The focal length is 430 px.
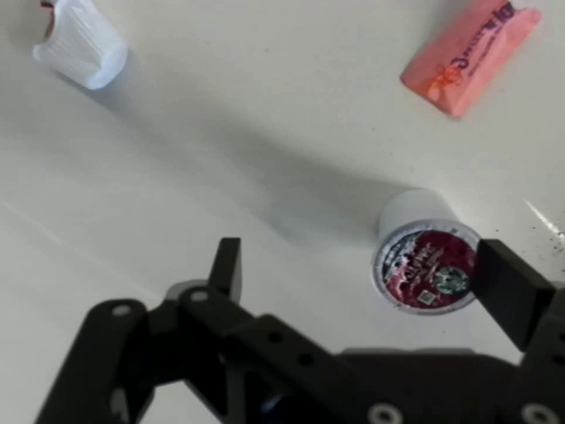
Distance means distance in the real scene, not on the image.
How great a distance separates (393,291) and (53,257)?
0.207 meters

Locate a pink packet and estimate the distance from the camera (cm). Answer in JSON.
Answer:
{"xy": [469, 59], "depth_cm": 18.1}

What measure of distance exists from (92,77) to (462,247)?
0.176 meters

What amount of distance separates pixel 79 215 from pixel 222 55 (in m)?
0.128

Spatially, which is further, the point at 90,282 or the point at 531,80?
the point at 90,282

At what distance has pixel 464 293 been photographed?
0.190m

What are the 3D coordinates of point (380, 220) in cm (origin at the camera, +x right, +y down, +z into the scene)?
(5.1, 0.4, 22.6)

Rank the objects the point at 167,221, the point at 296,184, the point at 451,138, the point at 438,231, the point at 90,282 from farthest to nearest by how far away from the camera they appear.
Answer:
1. the point at 90,282
2. the point at 167,221
3. the point at 296,184
4. the point at 451,138
5. the point at 438,231

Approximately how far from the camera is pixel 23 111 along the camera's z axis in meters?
0.225

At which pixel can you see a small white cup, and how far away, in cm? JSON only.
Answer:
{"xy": [86, 50], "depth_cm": 18.6}

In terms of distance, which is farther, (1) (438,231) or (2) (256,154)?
(2) (256,154)

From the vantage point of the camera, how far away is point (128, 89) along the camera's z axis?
0.213m

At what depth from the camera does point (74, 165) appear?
236 millimetres

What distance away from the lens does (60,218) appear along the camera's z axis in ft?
0.833

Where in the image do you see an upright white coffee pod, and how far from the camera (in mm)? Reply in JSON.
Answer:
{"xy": [428, 277], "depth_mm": 190}

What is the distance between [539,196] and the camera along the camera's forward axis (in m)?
0.212

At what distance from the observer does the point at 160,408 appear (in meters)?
0.322

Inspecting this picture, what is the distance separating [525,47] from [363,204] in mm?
98

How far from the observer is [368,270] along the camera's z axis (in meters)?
0.243

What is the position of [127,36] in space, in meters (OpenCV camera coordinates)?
(-0.073, -0.082, 0.201)
